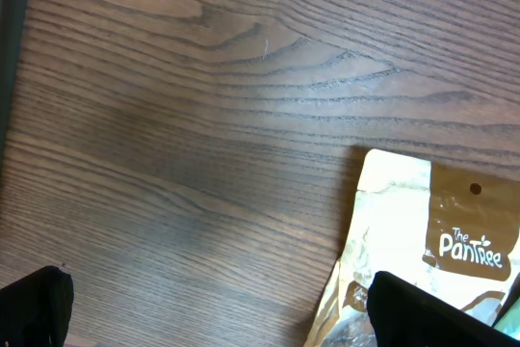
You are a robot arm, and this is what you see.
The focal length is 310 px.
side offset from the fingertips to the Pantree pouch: 139 millimetres to the right
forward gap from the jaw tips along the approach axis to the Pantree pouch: 91 millimetres
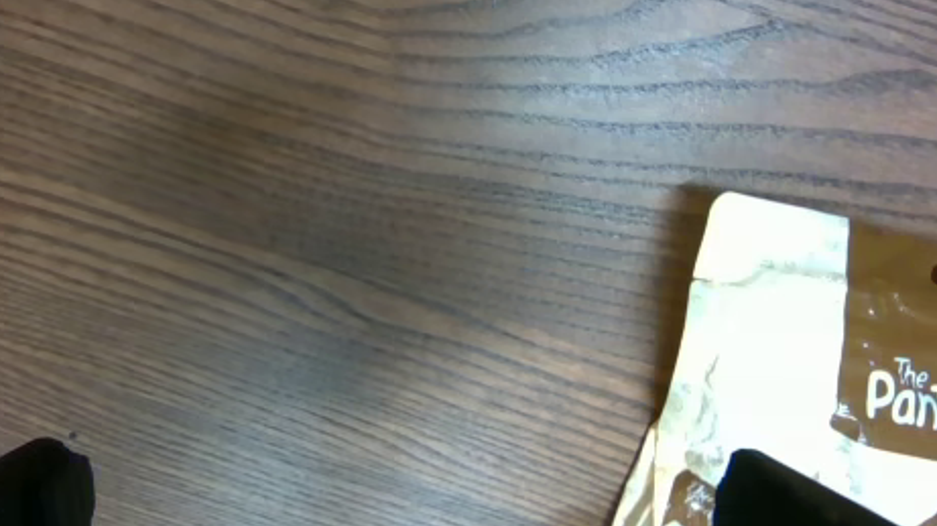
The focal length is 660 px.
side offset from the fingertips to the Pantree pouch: 139 millimetres to the right
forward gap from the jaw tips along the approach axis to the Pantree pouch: 91 millimetres
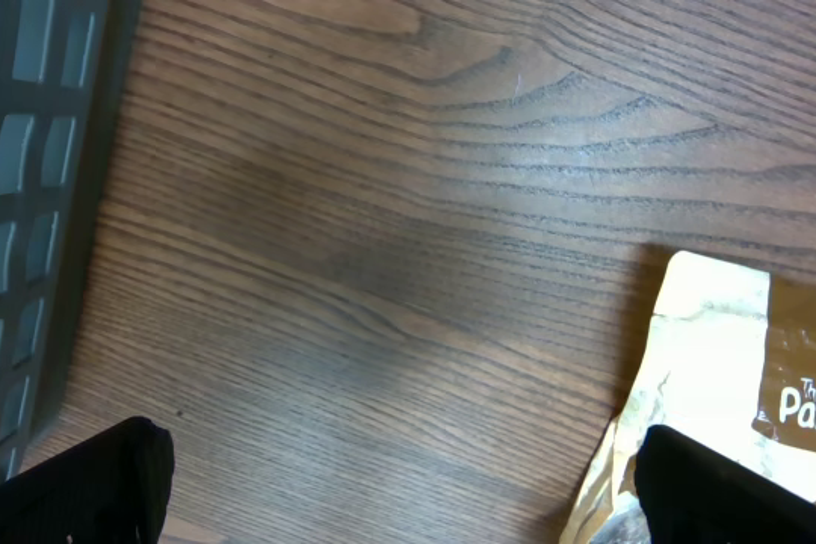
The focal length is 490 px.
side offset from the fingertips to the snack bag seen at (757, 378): 155 millimetres to the right
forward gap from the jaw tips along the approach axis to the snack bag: 98 millimetres
